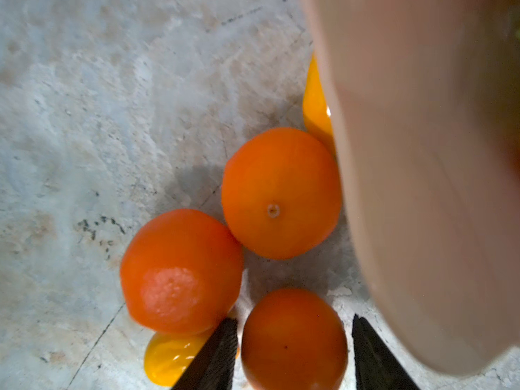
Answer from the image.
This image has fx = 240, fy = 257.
Prompt: Sideways adjustment for the tangerine at (181, 271)? Answer in meters. Leave out the unit. Count left as positive.
Response: 0.035

Prompt: Depth of the tangerine at (181, 271) from the viewer? Answer in meters. Leave out the unit.
Response: 0.076

Prompt: In the gripper's frame of reference, is the tangerine at (181, 271) up or down from the jaws' axis, and how much? Answer in meters. Leave out the unit. Count up as positive.
Response: 0.033

